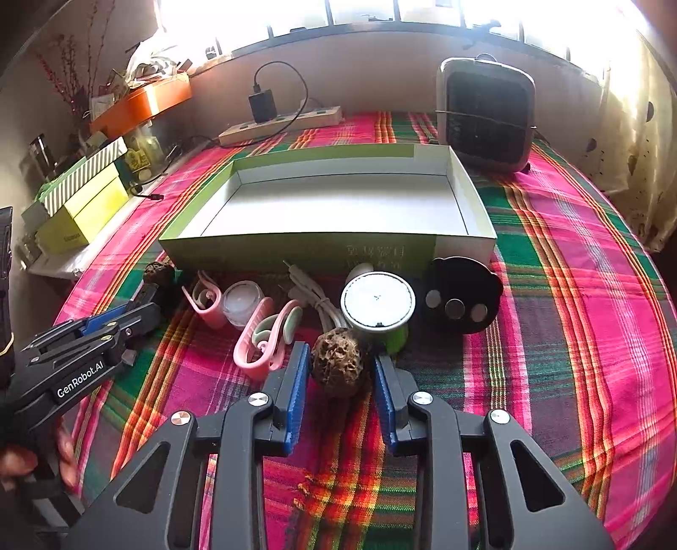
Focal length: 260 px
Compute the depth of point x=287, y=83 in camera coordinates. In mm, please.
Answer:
Approximately 451 millimetres.
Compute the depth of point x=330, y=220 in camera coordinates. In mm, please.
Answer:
Approximately 212 millimetres.
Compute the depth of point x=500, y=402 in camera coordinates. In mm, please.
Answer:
Approximately 103 millimetres.
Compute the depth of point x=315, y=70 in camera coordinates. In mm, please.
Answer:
Approximately 423 millimetres.
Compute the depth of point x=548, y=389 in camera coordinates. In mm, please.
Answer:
Approximately 98 millimetres.
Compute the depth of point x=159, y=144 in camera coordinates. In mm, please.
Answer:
Approximately 435 millimetres.
